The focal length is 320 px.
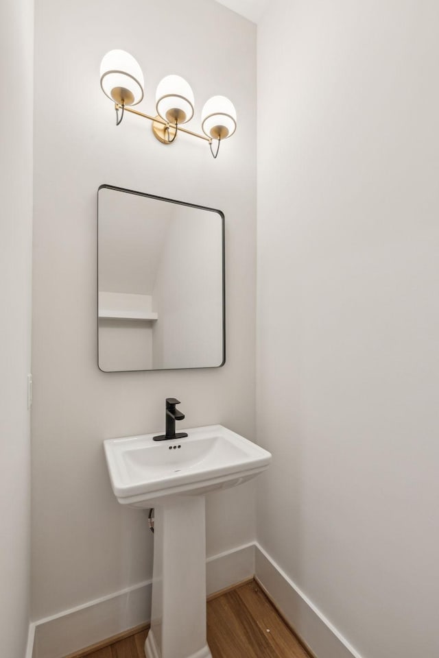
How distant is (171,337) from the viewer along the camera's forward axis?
4.72 ft

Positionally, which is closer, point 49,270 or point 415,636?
point 415,636

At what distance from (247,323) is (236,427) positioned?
1.76 ft

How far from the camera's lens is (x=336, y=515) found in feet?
3.77

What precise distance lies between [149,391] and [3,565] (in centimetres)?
77

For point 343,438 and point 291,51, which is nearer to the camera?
point 343,438

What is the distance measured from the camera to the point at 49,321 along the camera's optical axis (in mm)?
1199

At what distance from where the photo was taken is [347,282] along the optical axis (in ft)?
3.67

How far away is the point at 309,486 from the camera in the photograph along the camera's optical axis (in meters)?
1.28

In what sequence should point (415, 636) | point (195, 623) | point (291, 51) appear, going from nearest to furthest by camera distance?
point (415, 636) → point (195, 623) → point (291, 51)

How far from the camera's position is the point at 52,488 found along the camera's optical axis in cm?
120

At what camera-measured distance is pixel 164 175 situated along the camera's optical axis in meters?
1.43

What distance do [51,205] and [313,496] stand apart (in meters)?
1.52

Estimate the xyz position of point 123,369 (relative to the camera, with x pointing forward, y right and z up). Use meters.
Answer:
(1.31, -0.40, -0.17)

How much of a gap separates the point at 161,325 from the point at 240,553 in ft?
3.97

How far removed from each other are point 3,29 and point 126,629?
6.50 ft

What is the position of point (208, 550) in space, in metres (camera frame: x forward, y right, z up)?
(1.51, -0.05, -1.06)

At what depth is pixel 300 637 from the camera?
1.29m

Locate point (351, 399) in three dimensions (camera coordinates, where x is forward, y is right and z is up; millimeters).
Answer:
(1097, 457, -243)

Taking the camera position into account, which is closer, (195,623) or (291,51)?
(195,623)

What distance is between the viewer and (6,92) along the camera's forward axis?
676 mm

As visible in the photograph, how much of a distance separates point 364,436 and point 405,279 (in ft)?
1.71

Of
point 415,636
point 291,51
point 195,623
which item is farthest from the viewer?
point 291,51
